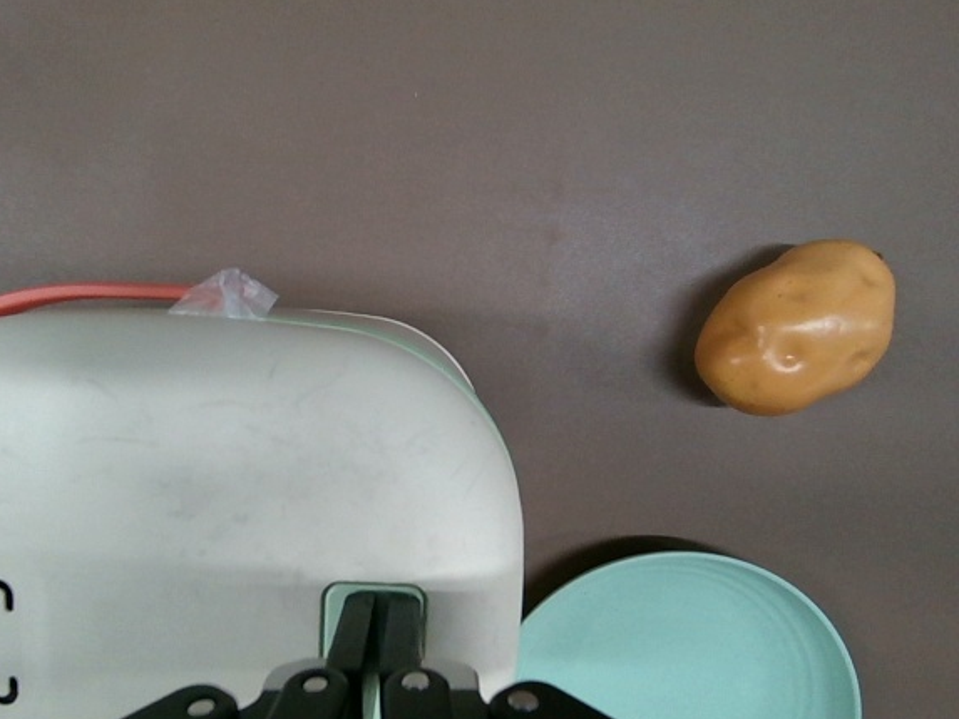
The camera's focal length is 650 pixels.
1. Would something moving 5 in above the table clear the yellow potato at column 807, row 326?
yes
